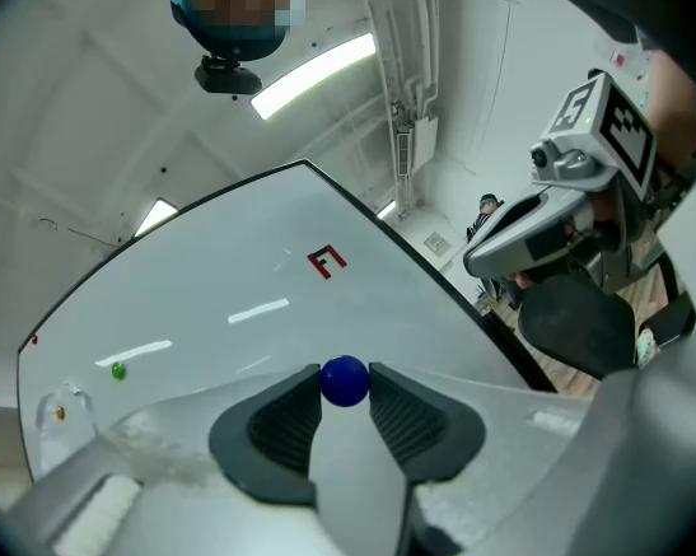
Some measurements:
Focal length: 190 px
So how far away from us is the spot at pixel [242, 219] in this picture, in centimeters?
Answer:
35.6
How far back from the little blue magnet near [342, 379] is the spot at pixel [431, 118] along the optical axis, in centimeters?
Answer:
217.9
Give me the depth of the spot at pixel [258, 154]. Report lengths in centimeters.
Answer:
197.1
